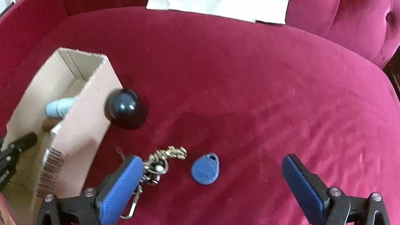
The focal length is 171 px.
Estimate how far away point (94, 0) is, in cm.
33.6
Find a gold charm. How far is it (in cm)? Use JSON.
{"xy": [161, 161], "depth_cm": 16.1}
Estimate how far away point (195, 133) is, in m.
0.184
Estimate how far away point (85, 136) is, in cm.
13.5
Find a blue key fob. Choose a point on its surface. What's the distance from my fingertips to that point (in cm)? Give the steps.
Where the fingertips would meet: pixel (215, 153), depth: about 12.9 cm
Blue key fob: pixel (206, 169), depth: about 16.0 cm
Ahead = object depth - fingertip depth = 16.0 - 12.9 = 3.1 cm
Right of the fingertips: about -0.9 cm
Down from the fingertips: about 2.6 cm
Straight-line distance = sqrt(ahead^2 + right^2 + down^2) = sqrt(3.1^2 + (-0.9)^2 + 2.6^2) = 4.1 cm
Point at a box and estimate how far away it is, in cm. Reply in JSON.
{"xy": [86, 119], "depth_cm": 13.4}
